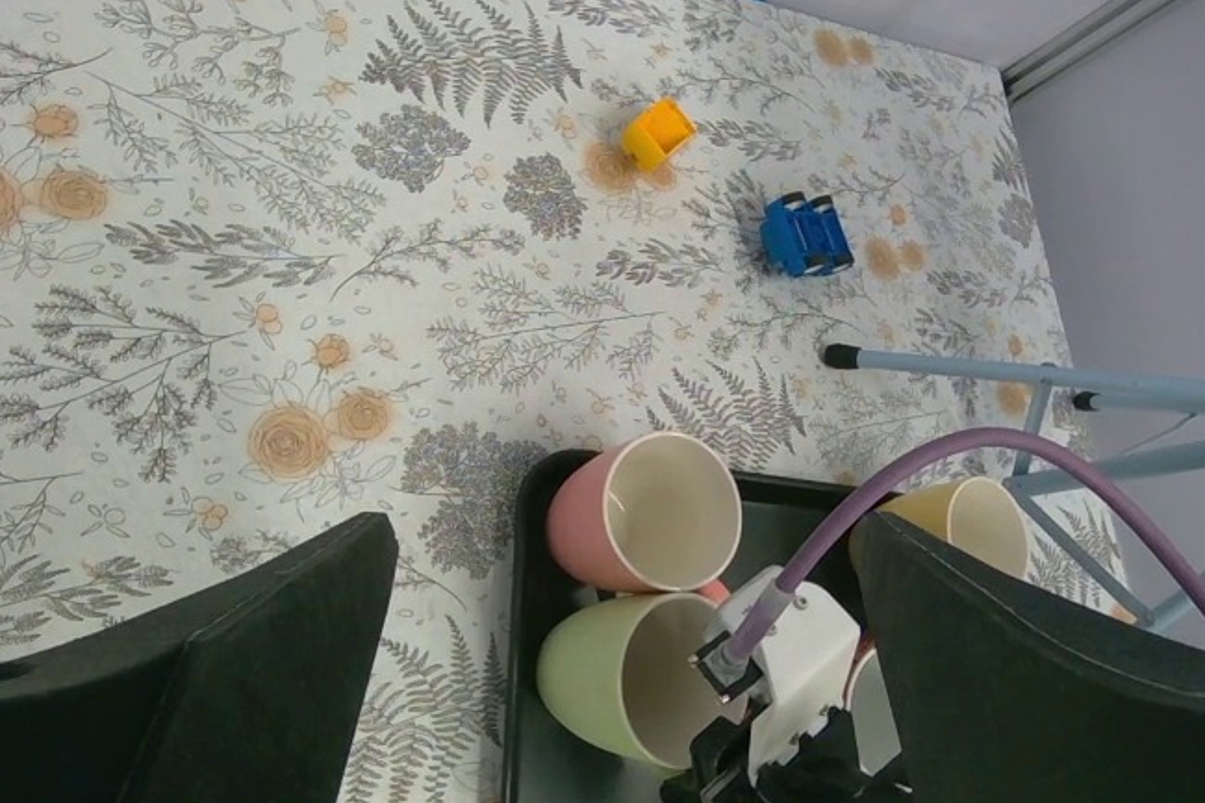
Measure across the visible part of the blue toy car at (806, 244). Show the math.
Actual span ≈ 6.3 cm
Edges: (788, 196), (817, 274)
Span in the image = √((817 - 788)² + (274 - 196)²) = 83 px
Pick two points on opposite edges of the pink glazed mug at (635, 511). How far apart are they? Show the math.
Actual span ≈ 10.0 cm
Edges: (549, 511), (740, 511)
Span in the image = 740 - 549 = 191 px
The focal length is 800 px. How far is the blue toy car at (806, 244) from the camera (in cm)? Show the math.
Depth = focal length × actual span / span in the image = 800 × 6.3 / 83 = 60.7 cm
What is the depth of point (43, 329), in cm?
37.6
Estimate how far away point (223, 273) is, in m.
0.422
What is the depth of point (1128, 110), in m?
0.797
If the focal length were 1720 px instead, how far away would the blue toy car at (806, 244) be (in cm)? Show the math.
Depth = focal length × actual span / span in the image = 1720 × 6.3 / 83 = 130.6 cm
